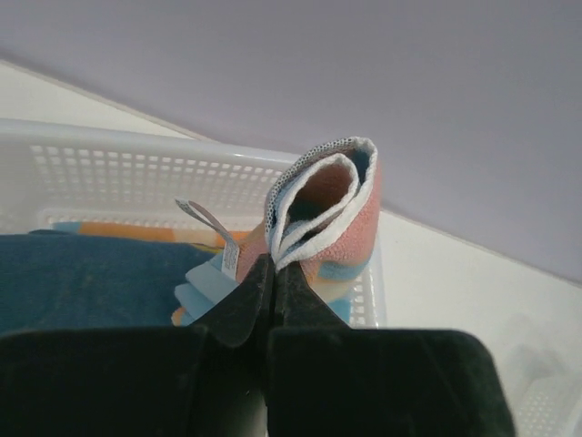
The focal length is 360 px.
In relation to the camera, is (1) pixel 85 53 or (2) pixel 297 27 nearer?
(2) pixel 297 27

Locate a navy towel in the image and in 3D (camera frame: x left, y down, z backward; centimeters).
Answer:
[86,280], at (14.4, 4.0, -24.6)

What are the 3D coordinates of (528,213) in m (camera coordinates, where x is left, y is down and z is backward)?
(-0.283, -0.012, -0.424)

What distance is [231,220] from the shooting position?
389 mm

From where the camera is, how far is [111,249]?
262 millimetres

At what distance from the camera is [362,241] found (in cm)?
14.8

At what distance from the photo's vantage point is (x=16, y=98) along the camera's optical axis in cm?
34.2

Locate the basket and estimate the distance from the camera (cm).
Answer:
(136, 171), 30.2 cm

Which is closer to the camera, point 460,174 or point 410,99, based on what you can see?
point 410,99

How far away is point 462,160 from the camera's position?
1.152 feet

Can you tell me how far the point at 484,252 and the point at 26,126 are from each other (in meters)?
0.60

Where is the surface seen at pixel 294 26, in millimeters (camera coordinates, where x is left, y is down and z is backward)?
(0, -135, -244)

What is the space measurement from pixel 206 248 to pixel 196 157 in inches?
3.10

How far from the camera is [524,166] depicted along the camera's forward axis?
339mm

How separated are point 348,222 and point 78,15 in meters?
0.28

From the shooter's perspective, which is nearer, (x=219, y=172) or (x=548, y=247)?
(x=219, y=172)

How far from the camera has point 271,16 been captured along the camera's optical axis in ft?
0.79

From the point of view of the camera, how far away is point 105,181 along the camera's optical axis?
309mm

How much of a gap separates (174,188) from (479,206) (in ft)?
1.16
